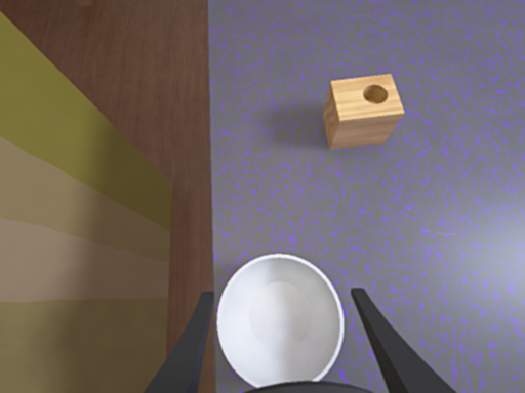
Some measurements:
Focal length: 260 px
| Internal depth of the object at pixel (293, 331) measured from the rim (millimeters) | 35 |
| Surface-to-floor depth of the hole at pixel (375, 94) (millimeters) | 23 |
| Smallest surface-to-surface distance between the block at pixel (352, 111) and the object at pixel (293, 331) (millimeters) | 138 |
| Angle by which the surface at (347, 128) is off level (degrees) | 90 |
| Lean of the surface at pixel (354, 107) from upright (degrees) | 90 |
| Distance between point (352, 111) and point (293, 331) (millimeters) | 218 |
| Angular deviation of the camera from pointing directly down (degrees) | 21 |
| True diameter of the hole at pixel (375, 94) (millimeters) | 25 |
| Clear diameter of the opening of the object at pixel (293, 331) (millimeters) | 98 |
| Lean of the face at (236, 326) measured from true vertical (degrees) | 39 |
